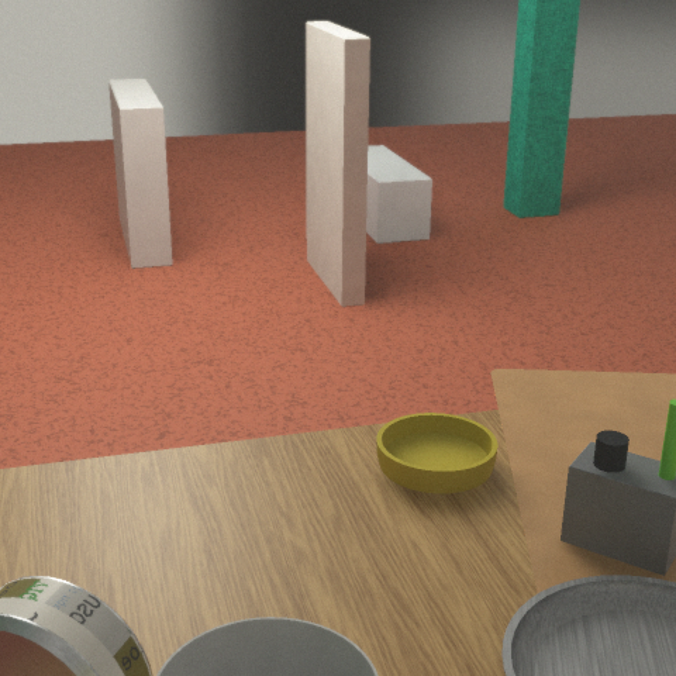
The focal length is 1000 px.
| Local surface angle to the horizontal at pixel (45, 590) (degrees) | 0 degrees |
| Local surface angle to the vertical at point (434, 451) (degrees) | 90 degrees |
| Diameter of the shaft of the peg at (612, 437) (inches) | 0.7 inches |
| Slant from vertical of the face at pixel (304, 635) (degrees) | 2 degrees |
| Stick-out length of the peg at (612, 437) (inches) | 0.7 inches |
